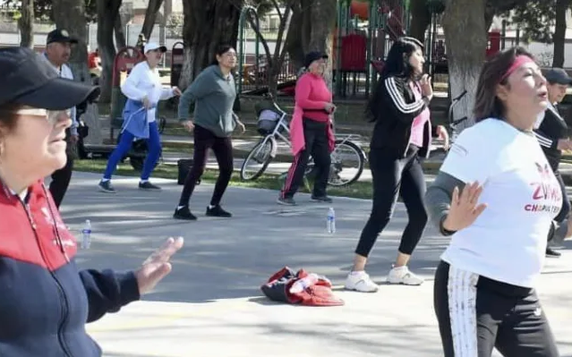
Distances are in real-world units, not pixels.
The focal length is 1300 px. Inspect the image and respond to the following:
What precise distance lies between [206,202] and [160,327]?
677cm

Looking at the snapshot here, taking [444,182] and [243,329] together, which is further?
[243,329]

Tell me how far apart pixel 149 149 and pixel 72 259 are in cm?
1311

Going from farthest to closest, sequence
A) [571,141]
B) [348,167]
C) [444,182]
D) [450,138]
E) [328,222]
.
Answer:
[450,138] → [348,167] → [328,222] → [571,141] → [444,182]

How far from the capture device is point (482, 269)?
483 cm

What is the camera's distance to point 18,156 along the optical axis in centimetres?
295

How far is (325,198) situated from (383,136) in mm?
6029

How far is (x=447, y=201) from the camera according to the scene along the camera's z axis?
4802 millimetres

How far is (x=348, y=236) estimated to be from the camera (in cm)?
1296

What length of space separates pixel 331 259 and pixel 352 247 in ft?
2.37

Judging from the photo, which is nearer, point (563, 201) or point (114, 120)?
point (563, 201)

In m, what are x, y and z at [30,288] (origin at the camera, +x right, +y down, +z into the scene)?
(-0.56, 0.24, 2.89)

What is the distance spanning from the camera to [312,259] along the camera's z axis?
452 inches

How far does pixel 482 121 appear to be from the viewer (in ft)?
16.6

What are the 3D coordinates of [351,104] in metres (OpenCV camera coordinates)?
(1.75, -1.99, 34.69)

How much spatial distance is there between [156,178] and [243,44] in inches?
518

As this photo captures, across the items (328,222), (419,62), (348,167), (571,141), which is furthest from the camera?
(348,167)

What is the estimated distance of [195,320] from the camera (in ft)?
29.2

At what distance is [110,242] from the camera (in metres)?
12.3

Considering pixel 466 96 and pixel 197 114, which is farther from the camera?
pixel 466 96

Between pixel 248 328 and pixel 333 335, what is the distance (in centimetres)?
59

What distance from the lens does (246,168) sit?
18.2 m

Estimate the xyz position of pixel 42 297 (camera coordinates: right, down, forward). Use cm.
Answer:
(-54, 27, 291)
